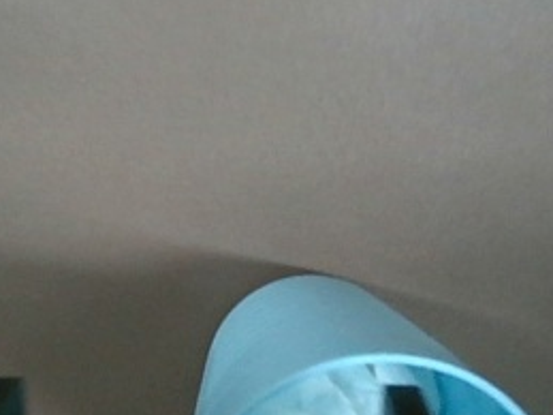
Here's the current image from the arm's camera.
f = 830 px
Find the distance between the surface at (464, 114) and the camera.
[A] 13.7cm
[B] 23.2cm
B
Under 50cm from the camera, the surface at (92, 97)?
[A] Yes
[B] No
A
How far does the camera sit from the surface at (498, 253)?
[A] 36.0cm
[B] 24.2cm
B
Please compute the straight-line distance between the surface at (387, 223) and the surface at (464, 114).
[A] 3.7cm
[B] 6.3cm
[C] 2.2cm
A
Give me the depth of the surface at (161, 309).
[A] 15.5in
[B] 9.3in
B
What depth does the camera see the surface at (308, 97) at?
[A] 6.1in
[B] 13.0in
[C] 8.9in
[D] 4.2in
C
